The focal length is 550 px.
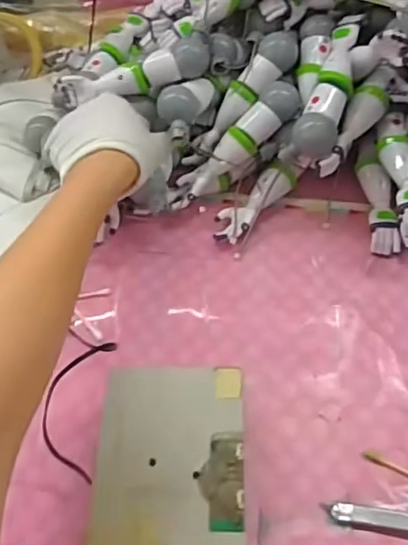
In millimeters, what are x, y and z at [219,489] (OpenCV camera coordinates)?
(9, 123, 348)

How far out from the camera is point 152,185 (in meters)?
0.474

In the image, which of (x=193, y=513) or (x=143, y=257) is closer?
(x=193, y=513)

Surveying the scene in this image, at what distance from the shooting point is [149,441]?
0.368 meters

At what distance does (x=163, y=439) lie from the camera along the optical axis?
368mm

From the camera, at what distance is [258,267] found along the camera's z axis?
0.483 metres

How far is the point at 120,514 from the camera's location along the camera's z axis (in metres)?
0.348

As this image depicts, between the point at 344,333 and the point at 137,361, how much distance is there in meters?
0.164

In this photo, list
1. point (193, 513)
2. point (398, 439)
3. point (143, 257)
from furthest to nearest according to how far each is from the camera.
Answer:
point (143, 257), point (398, 439), point (193, 513)

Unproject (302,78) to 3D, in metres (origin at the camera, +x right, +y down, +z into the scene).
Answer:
(0.091, -0.179, 0.479)

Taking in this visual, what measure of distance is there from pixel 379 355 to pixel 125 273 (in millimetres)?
219

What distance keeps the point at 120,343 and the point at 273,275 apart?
0.456ft

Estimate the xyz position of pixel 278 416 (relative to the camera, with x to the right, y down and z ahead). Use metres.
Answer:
(0.055, 0.101, 0.424)

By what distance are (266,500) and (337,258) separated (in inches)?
7.87

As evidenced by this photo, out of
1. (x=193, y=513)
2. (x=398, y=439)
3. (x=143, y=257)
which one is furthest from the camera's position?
(x=143, y=257)

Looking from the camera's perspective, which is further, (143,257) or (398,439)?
(143,257)

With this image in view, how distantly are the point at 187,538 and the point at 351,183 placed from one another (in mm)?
332

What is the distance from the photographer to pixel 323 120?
17.17 inches

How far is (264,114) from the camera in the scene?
18.54 inches

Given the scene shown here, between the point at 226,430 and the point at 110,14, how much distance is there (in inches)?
20.42

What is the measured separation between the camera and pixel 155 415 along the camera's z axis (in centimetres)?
37.6

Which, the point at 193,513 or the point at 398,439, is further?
the point at 398,439

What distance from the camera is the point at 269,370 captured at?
1.444ft
